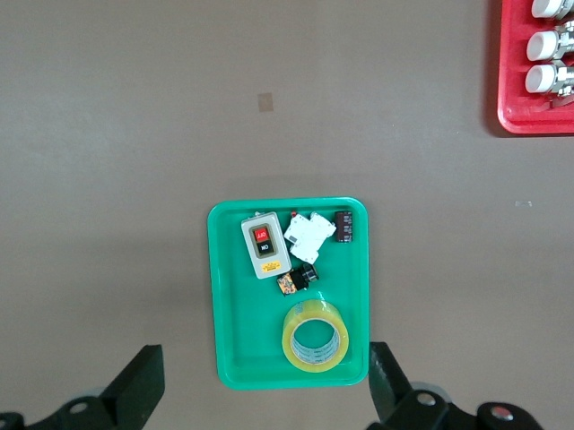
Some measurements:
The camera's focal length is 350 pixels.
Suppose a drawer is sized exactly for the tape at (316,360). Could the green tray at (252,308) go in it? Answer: No.
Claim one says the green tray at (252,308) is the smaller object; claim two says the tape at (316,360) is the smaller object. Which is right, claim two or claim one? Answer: Claim two.
